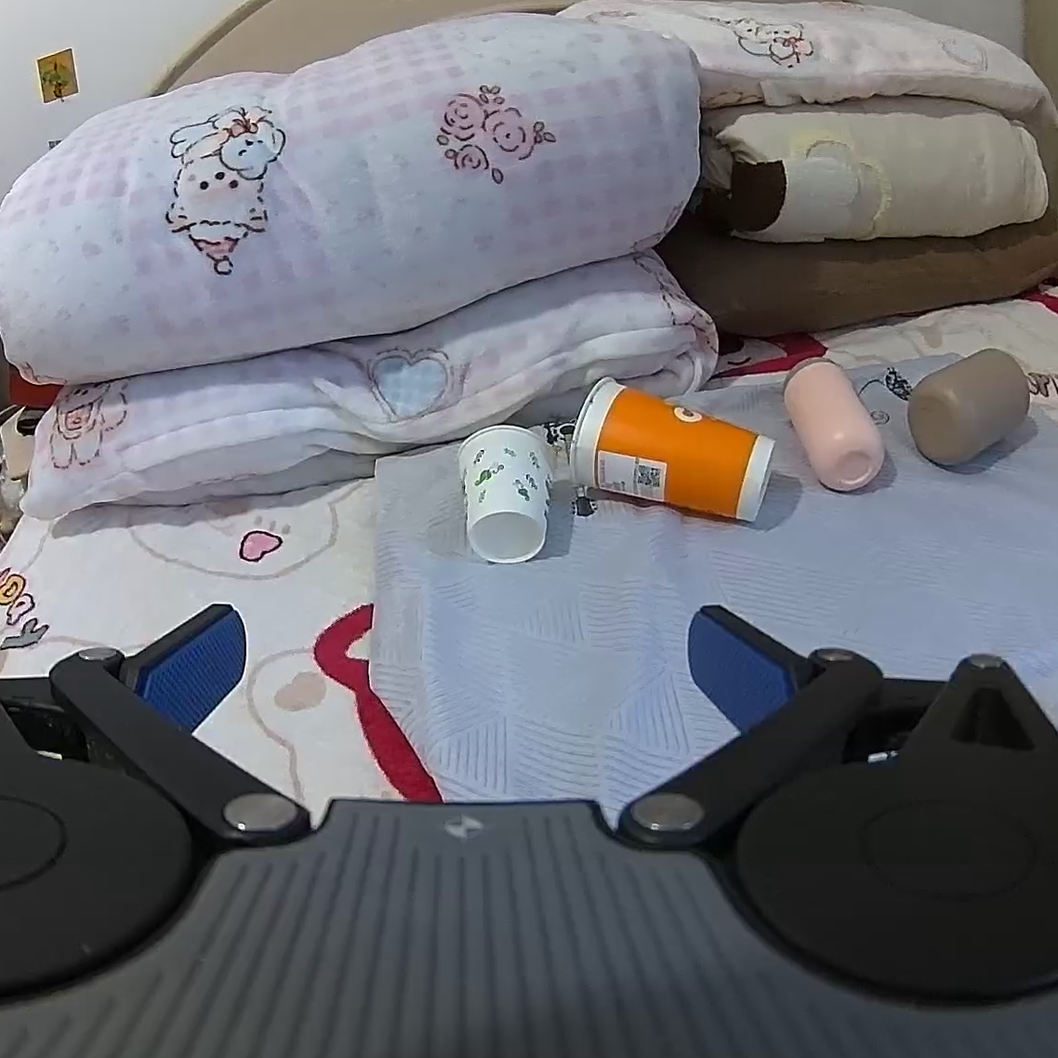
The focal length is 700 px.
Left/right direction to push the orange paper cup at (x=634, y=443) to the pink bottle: right.
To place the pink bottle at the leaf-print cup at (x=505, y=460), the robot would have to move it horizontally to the left in the image.
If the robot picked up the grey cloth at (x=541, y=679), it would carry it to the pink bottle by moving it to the right in the frame.
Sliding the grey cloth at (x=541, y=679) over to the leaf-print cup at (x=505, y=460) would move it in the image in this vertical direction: up.
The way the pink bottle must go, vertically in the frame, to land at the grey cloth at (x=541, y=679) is down.
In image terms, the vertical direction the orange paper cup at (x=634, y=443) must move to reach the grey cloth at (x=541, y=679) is down.
